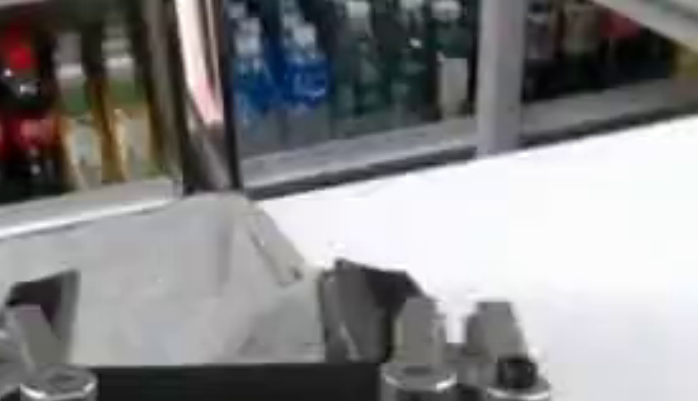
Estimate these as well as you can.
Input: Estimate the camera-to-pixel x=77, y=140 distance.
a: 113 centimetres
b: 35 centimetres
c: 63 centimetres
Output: a
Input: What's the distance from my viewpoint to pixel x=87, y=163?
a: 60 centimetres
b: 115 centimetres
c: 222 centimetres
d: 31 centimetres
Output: b
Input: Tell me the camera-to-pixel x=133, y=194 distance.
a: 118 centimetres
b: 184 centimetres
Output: a
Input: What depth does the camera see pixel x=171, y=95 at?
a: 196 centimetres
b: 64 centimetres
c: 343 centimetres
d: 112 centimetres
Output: d
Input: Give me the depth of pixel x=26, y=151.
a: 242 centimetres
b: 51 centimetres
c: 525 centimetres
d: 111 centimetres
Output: d
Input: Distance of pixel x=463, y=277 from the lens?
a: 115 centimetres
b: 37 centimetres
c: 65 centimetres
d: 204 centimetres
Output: b
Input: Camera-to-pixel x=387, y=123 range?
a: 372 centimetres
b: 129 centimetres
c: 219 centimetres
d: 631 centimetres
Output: b
